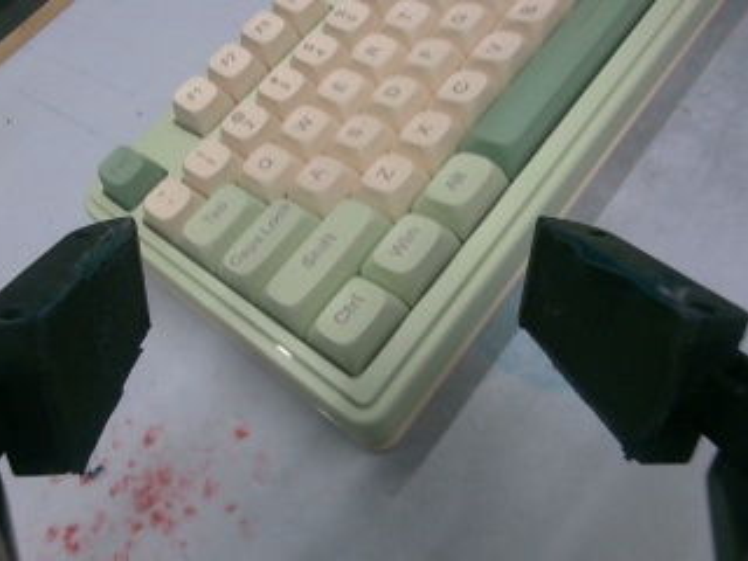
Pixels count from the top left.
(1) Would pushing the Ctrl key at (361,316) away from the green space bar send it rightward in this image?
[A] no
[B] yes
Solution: [A] no
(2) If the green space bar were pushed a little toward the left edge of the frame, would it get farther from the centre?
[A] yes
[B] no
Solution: [B] no
